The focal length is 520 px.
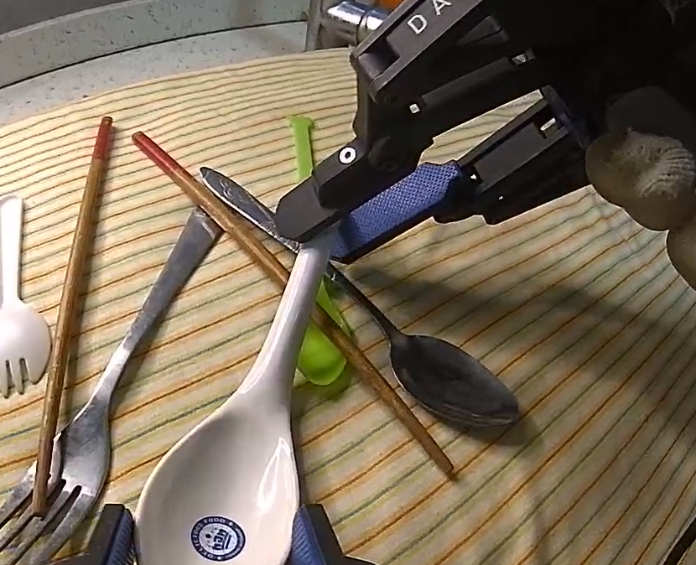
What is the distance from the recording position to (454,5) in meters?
0.114

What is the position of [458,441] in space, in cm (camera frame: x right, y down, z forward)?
(3.9, 5.2, 16.7)

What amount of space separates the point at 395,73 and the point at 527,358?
12.4cm

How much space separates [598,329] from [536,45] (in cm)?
14.5

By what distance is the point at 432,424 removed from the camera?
0.171m

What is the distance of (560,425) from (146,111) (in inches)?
10.52

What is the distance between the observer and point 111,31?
1.333 ft

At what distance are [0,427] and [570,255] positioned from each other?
10.60 inches

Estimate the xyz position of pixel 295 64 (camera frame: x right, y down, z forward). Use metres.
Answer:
(-0.029, -0.158, 0.348)

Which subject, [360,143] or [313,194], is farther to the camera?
[313,194]

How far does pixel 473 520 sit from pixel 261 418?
0.075m

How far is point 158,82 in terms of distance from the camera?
0.971 ft

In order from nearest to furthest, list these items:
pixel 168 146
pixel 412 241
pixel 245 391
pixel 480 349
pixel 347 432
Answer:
pixel 245 391
pixel 347 432
pixel 480 349
pixel 412 241
pixel 168 146

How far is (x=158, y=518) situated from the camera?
10.9cm

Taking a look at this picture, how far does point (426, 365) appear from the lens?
185 mm

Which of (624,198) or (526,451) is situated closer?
(624,198)

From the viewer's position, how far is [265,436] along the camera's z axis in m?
0.137

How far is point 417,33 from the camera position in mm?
122

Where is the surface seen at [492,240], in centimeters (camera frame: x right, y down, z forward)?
(7.2, -2.3, 24.7)

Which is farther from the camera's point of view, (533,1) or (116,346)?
(116,346)

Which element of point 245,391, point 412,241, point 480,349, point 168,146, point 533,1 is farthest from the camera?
point 168,146

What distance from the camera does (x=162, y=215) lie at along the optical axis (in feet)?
0.711

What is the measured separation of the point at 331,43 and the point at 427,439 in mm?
345
